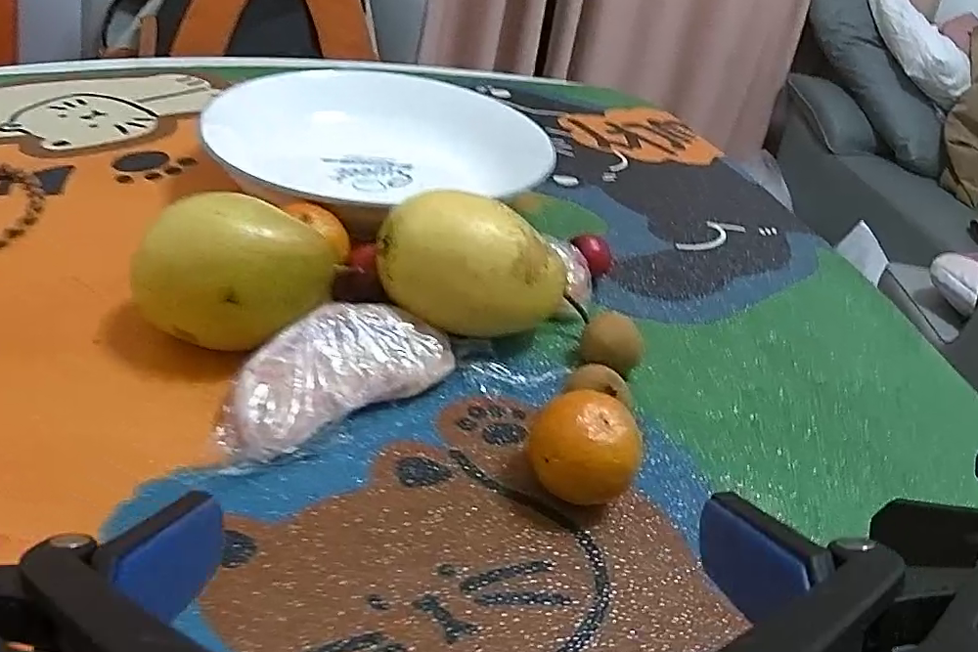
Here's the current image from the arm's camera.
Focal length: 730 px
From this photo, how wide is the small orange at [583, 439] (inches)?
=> 1.6 in.
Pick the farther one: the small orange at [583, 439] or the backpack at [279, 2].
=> The backpack.
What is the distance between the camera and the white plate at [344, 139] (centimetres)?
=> 45.9 cm.
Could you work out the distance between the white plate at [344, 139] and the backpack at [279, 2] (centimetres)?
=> 49.3 cm.
